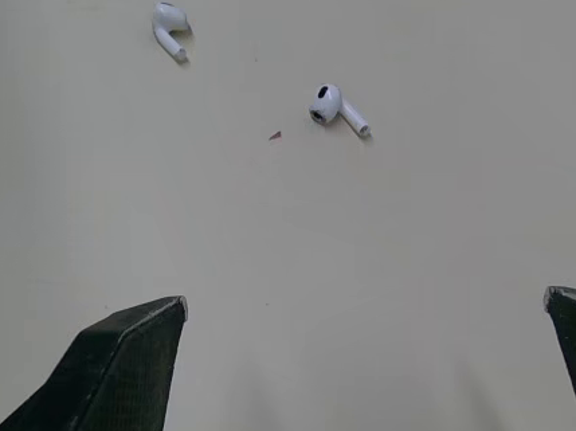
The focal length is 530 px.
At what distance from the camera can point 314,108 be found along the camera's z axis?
24.1cm

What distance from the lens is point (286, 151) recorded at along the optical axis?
239 mm

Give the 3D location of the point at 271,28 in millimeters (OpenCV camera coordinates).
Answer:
(-8, -94, 273)

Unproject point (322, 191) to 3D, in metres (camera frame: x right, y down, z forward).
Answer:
(0.015, -0.010, 0.230)

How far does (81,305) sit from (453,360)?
14.2cm

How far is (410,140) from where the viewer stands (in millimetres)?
244

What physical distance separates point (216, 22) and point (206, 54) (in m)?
0.02

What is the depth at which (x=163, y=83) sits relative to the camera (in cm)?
25.5

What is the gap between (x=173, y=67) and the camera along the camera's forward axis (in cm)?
26.0

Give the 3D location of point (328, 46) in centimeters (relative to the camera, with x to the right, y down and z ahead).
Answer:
(2.1, -8.4, 26.9)

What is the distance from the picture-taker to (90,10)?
0.903 feet

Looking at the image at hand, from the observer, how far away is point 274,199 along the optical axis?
0.23 meters

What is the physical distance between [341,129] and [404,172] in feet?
0.12

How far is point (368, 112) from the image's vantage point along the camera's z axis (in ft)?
0.82

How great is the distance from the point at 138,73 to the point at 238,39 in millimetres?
51

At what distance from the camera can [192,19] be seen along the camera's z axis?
275 millimetres
